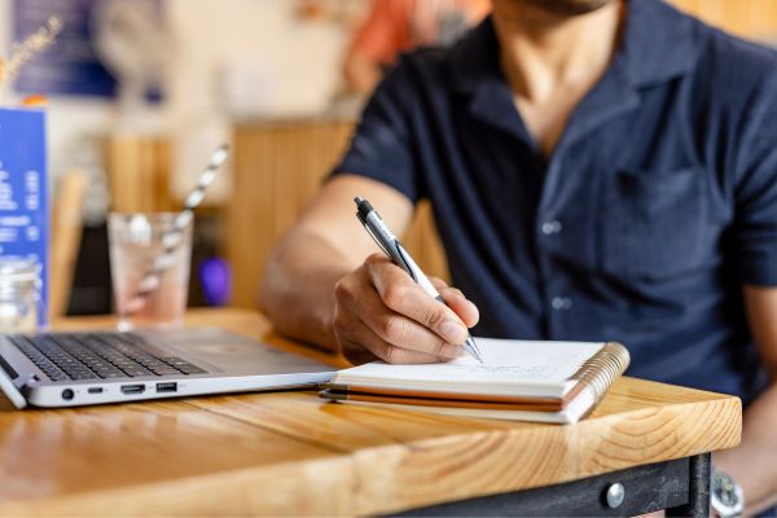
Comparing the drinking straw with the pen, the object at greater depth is the drinking straw.
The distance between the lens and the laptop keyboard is 110.6 cm.
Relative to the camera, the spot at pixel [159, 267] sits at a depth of 149.3 cm.
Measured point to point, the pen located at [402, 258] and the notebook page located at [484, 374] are 12.8 cm apart.
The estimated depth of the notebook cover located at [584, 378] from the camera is 95.5 cm.
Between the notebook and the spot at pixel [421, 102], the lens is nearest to the notebook.
